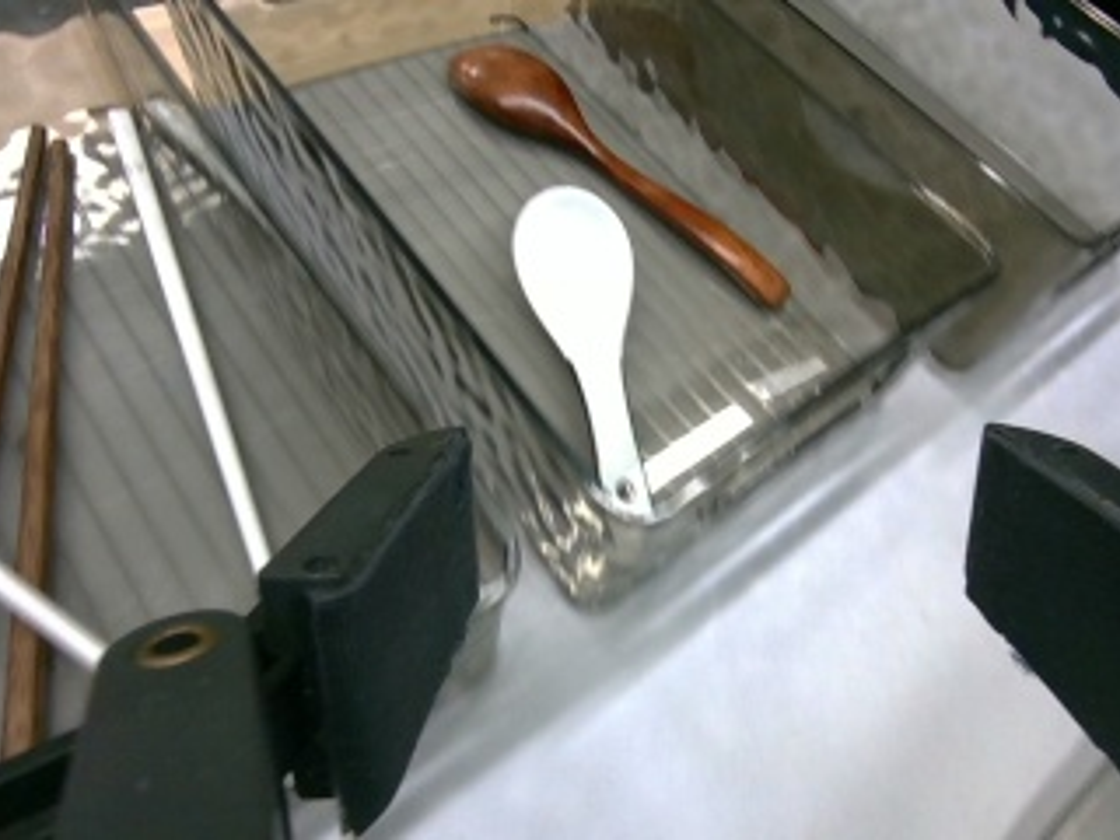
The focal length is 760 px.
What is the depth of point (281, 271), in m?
0.26
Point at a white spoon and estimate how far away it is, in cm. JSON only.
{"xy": [568, 243], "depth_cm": 26.8}
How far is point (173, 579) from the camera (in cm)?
20.5
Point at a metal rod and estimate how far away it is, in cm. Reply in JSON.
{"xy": [120, 120], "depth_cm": 27.3}
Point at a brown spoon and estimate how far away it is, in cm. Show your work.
Pixel: (502, 78)
Edges: (461, 52), (772, 266)
Apparent span = √((772 − 461)² + (266 − 52)²) = 378 px
Physical span ≈ 16.1 cm
Depth = focal length × physical span / apparent span = 760 × 16.1 / 378 = 32.4 cm
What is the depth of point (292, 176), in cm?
22.3
